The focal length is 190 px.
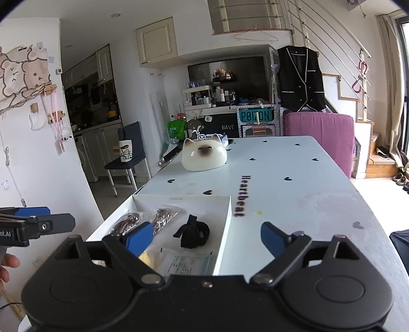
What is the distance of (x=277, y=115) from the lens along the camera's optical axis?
177.6cm

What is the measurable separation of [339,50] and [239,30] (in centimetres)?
107.0

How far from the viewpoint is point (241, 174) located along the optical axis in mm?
647

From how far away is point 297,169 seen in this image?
0.615 m

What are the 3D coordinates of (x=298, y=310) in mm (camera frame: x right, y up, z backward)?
(26, -38, -40)

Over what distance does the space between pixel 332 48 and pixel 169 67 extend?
6.640ft

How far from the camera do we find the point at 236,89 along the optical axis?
215.7 cm

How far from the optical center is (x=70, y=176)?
45.48 inches

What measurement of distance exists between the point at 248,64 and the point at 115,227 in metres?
2.288

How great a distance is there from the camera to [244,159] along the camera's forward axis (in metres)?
0.764

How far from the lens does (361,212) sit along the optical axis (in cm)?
35.2

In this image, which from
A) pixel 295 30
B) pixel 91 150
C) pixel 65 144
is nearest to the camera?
pixel 65 144

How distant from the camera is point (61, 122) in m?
1.025

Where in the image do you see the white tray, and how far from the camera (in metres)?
[226, 222], 0.349 metres

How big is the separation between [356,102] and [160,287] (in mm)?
2299

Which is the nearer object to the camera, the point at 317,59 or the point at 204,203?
the point at 204,203

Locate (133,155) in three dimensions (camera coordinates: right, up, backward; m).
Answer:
(-0.858, 0.244, -2.045)

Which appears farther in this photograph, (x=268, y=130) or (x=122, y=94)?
(x=122, y=94)
